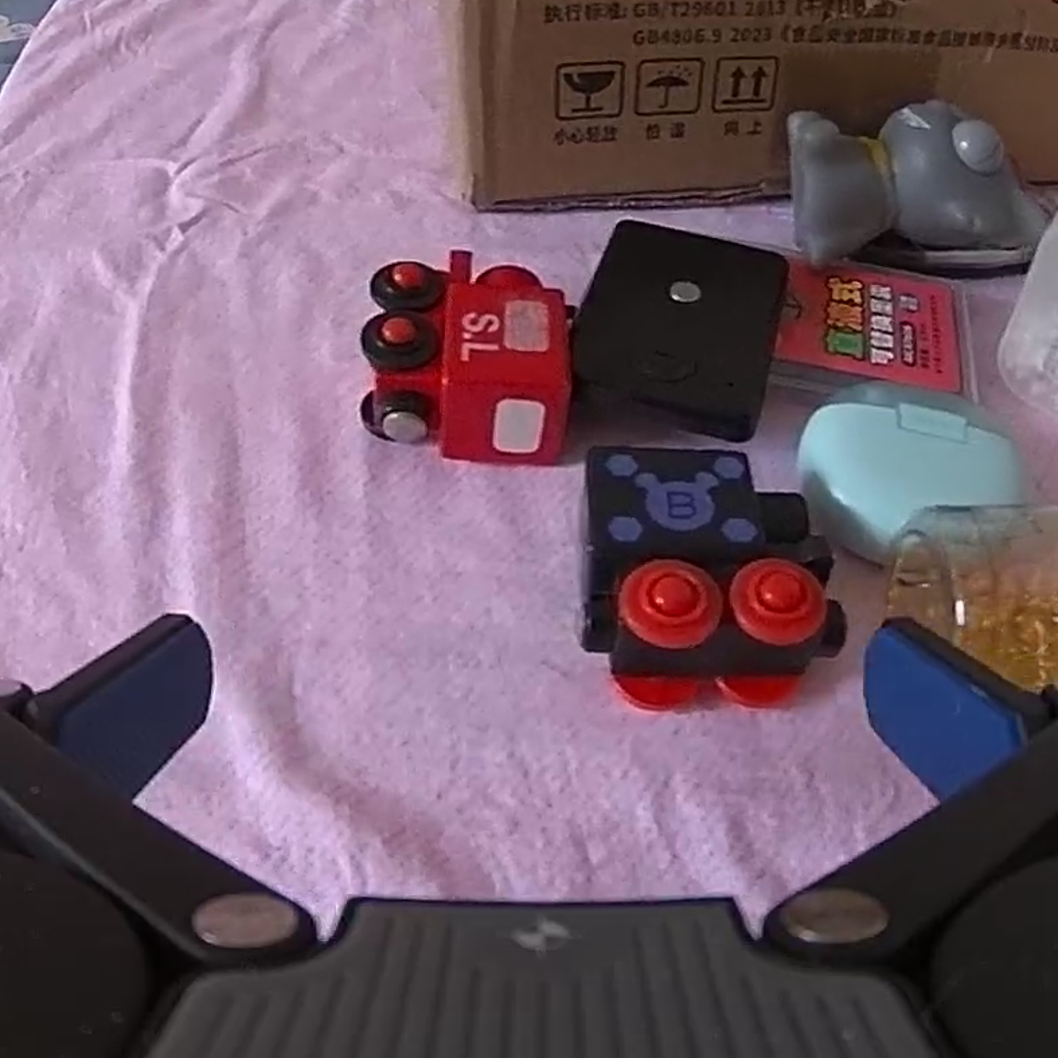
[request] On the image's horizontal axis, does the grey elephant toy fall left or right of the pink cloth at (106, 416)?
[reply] Right.
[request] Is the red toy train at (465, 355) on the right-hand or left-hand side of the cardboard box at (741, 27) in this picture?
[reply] Left.
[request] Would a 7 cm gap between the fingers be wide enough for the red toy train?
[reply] Yes.
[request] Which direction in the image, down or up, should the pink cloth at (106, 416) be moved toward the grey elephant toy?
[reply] Up.
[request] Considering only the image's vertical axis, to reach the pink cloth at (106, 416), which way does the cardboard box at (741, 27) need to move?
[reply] Down.
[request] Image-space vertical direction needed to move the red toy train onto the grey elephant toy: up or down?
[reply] Up.
